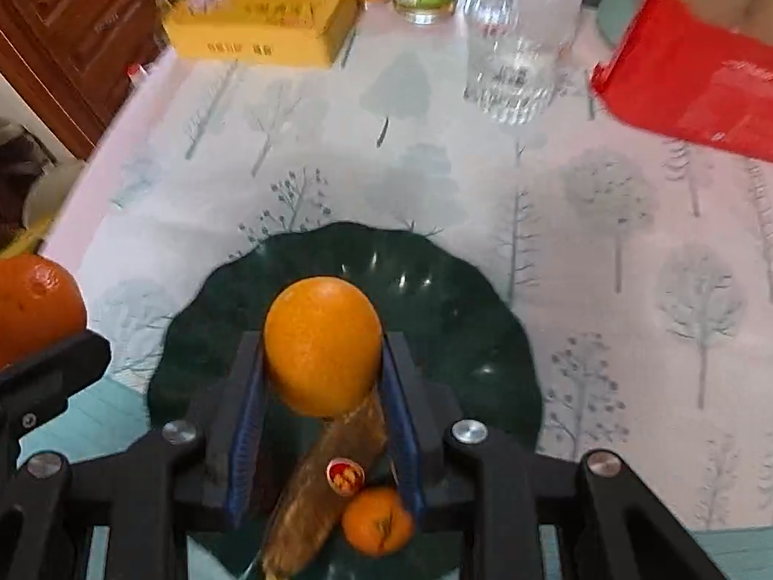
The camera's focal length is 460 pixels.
Q1. Depth check: is the paler orange @ (322, 345) closer to or farther from the camera than the small mandarin is? Answer closer or farther.
Options: closer | farther
A1. closer

Q2. Going by the picture alone, is the small mandarin up or down from the dark green plate @ (476, 310)? One word.
Options: up | down
A2. down

Q3. Imagine someone sliding the dark green plate @ (476, 310) over to the brown-spotted banana. Right or left, in the image?
Options: left | right
A3. left

Q4. In camera terms, the target is the paler orange @ (322, 345): what left/right, up/down and forward/back move should the brown-spotted banana @ (320, 488) make to get there?
Options: right by 0.0 inches, up by 4.3 inches, back by 4.2 inches | right by 0.0 inches, down by 4.3 inches, back by 4.2 inches
A4. right by 0.0 inches, up by 4.3 inches, back by 4.2 inches

Q5. Is the dark green plate @ (476, 310) closer to the camera than the paler orange @ (322, 345)? Answer closer if so, farther if not.
Options: farther | closer
A5. farther

Q6. Is the paler orange @ (322, 345) narrow enough to fit in a gripper that opens to 2 inches?
Options: No | Yes
A6. Yes

